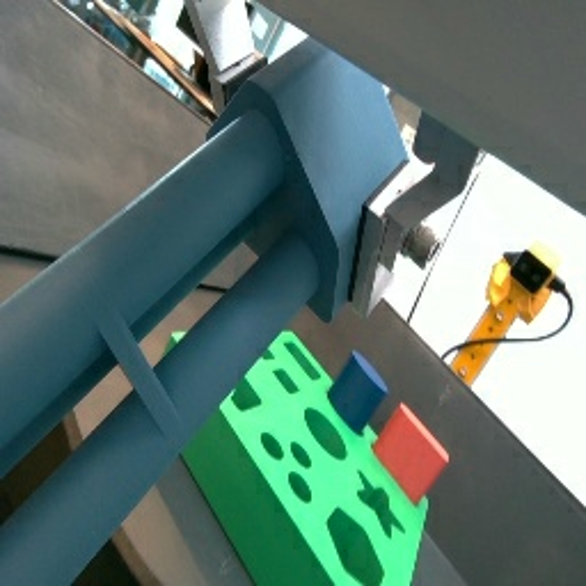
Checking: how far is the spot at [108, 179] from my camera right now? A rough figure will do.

40 centimetres

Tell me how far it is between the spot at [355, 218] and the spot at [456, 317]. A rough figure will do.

195 centimetres

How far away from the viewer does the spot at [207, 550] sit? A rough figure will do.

24 centimetres

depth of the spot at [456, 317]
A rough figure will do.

191 centimetres

